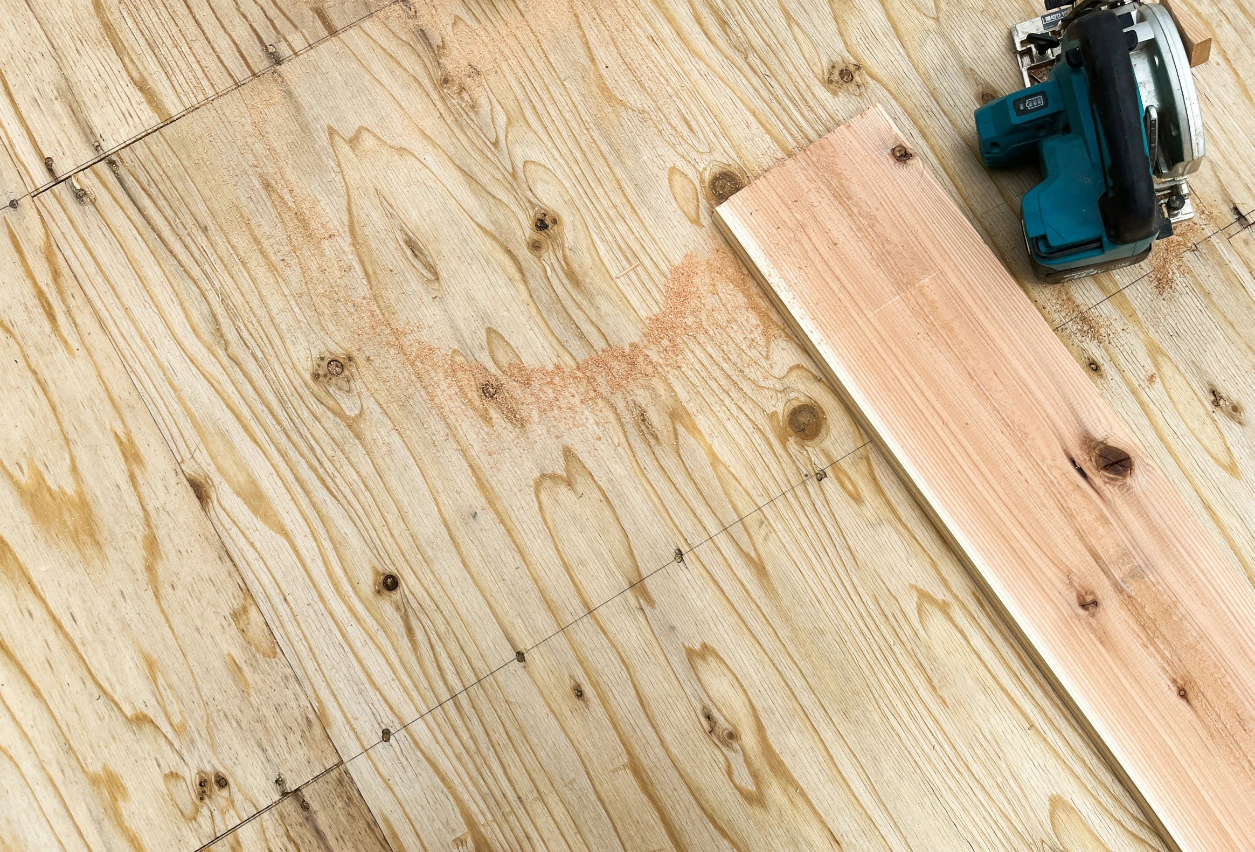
How far into the scene is the point at (987,515), counting from the camera?
A: 31.2 cm B: 57.3 cm C: 17.0 cm D: 105.1 cm
D
Depth reading at the point at (45,115)?
A: 117.7 cm B: 191.4 cm
A
The black rubber saw handle is how far from the camera?
A: 94.2 cm B: 170.0 cm
A
What's the distance to the point at (47,623) from the camera position?
A: 238.9 cm B: 111.4 cm
B
Roughly how far is the point at (987,515) from the black rubber saw handle at (1118,127) in the actual scene?
A: 40.2 cm B: 12.6 cm C: 22.5 cm
A
